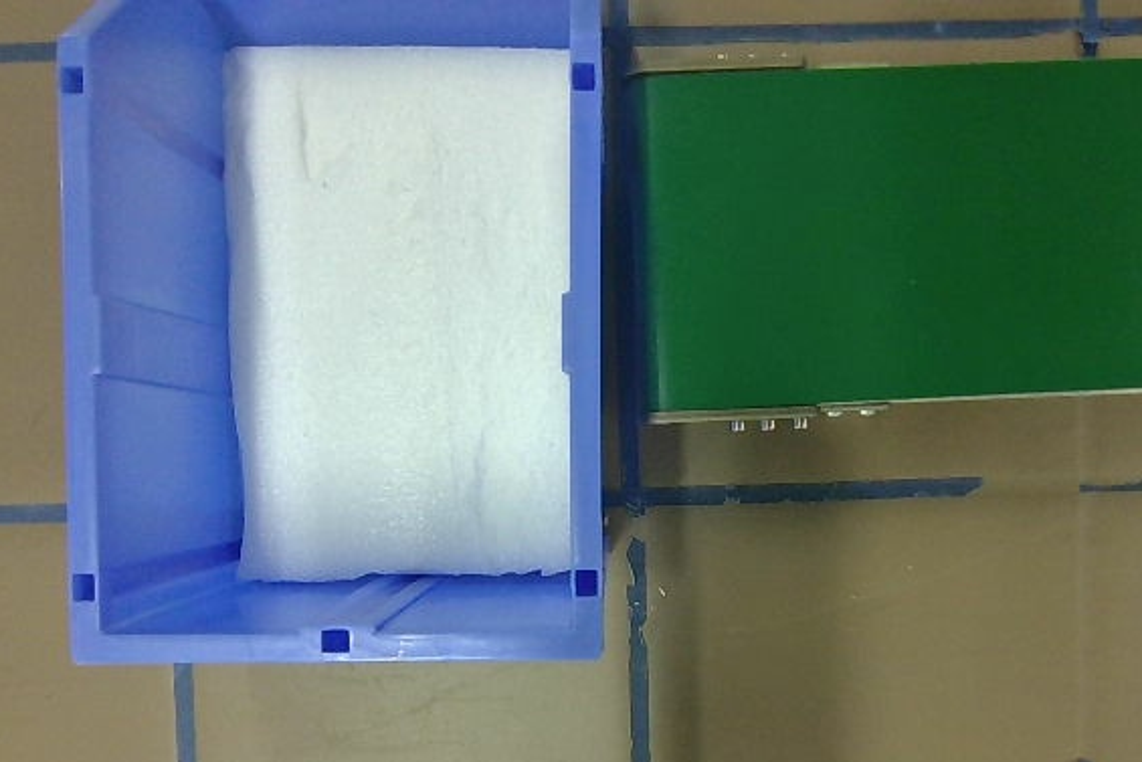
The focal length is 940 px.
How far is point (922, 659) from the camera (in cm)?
49.9
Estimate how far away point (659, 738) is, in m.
0.50
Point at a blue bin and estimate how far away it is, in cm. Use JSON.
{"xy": [156, 595], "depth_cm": 39.3}
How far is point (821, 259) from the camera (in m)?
0.42
